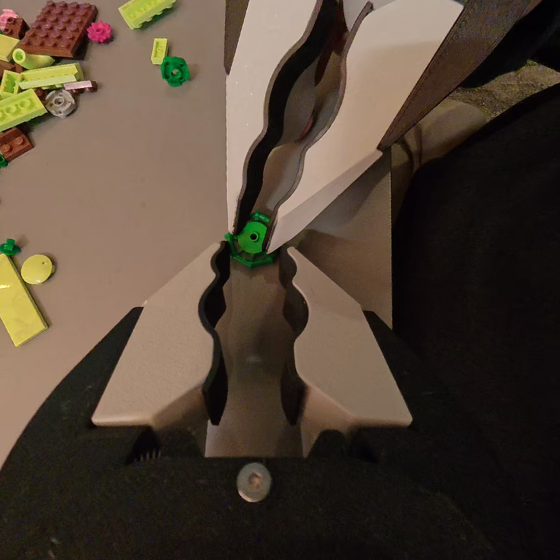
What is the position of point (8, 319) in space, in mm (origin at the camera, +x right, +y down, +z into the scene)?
(-135, 20, 137)

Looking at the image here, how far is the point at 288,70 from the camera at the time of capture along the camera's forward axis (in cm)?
11.0

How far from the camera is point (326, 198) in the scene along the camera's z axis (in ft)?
0.39

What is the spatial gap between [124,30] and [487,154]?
235 millimetres

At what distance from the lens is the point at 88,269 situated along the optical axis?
5.83 inches

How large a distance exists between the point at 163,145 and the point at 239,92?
0.245 feet

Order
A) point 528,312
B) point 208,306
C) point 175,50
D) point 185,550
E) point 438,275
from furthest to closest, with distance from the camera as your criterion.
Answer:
point 175,50 → point 438,275 → point 528,312 → point 208,306 → point 185,550

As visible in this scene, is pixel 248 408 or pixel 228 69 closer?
pixel 228 69

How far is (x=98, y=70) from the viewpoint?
0.577 feet

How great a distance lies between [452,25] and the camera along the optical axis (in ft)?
0.29

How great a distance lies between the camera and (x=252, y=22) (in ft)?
0.34

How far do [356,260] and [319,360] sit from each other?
0.294 ft

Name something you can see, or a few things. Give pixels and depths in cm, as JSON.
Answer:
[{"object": "brown studded plate", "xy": [59, 29], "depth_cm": 16.9}, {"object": "plain worktop", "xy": [121, 203], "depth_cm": 15.7}, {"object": "grey table", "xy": [121, 176], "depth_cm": 16.1}]

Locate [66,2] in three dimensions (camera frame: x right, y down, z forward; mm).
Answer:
(-137, -177, 180)

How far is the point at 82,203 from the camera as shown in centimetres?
15.6

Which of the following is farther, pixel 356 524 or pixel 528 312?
pixel 528 312

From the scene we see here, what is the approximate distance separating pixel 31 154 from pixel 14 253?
6.1cm

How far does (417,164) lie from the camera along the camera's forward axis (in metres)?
0.26
